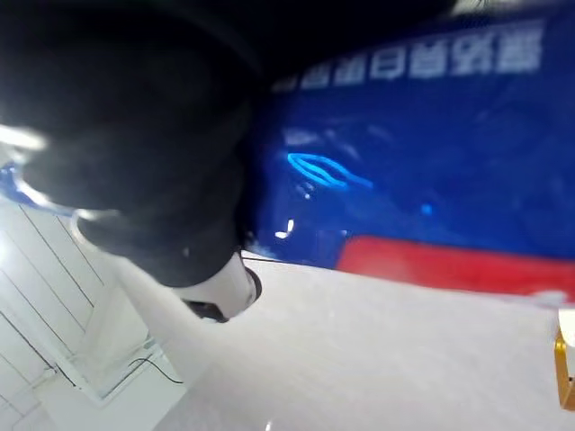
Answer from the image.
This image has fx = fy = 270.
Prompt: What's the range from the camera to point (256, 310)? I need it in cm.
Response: 77.4 centimetres

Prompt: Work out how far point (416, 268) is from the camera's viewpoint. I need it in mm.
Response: 65 millimetres

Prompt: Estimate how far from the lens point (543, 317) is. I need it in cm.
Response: 40.5 centimetres

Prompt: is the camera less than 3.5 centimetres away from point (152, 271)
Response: no

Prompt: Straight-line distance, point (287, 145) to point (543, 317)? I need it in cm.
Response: 54.4 centimetres

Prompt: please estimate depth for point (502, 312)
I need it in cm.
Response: 42.9 centimetres

